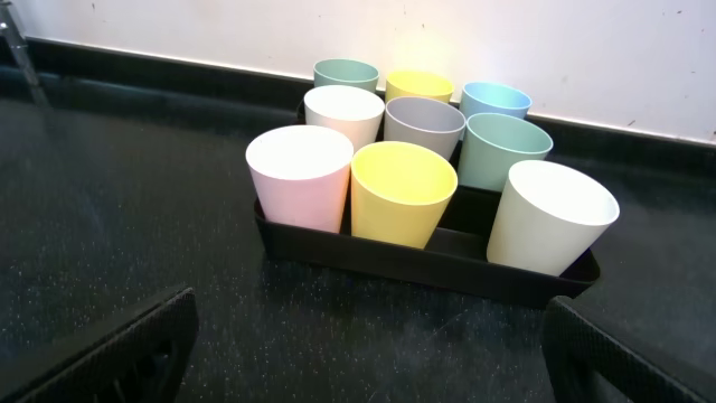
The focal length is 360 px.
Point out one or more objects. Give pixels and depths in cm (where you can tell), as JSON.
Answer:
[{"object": "pink cup", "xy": [299, 174]}, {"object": "yellow cup", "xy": [402, 191]}, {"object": "white cup", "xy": [550, 215], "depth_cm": 23.0}, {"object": "black tray", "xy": [425, 260], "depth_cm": 26.3}]

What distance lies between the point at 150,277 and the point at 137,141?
21.7cm

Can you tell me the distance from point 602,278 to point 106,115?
22.69 inches

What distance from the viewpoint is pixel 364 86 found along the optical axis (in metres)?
0.394

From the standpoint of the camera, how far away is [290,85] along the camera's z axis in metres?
0.491

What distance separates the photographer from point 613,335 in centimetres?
6.8

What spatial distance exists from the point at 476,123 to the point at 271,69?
0.300 m

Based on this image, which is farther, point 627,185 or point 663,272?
point 627,185

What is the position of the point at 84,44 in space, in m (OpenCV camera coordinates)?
(-0.387, -0.230, 0.523)

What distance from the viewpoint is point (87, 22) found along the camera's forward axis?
50.3 centimetres

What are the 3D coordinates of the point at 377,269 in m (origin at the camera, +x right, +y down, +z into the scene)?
(0.021, 0.051, 0.279)

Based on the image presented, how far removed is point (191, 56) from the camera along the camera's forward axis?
0.510 metres

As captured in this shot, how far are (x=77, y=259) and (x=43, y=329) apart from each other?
0.061 m

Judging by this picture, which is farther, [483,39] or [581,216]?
[483,39]

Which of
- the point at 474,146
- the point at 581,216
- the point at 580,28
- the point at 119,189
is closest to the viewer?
the point at 581,216

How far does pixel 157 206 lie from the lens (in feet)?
1.083

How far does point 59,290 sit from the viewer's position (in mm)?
252

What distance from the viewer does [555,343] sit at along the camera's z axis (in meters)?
0.084
